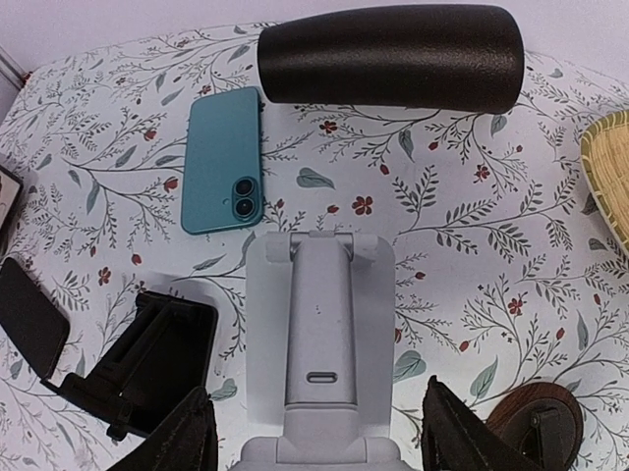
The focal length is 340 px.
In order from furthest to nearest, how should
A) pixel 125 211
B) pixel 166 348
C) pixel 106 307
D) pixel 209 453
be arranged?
1. pixel 125 211
2. pixel 106 307
3. pixel 166 348
4. pixel 209 453

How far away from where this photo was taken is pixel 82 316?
0.250 m

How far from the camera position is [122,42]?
15.10 inches

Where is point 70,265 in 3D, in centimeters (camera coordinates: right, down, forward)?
(-24.3, 3.1, 26.9)

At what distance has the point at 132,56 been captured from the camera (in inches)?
14.39

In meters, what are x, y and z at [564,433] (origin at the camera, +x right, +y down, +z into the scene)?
(0.181, 0.146, 0.167)

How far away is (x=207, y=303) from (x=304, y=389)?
174 millimetres

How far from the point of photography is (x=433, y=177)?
258 millimetres

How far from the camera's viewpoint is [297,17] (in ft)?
1.106

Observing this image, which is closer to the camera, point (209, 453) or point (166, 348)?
point (209, 453)

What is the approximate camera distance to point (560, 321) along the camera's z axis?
0.208 m

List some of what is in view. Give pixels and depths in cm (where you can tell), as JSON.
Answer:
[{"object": "teal phone", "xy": [224, 162], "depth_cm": 27.6}, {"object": "table", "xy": [472, 235], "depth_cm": 23.9}, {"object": "black cylinder", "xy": [388, 54], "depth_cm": 22.1}, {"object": "white phone stand", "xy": [319, 334], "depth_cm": 10.0}, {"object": "black phone stand", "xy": [147, 358]}]

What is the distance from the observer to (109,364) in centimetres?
16.4

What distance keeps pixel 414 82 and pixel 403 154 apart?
62 mm

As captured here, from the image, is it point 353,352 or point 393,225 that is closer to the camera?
point 353,352

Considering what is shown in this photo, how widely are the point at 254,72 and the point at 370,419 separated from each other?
32.6 centimetres

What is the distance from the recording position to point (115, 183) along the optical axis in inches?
11.54

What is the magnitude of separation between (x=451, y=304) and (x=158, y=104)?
346 mm
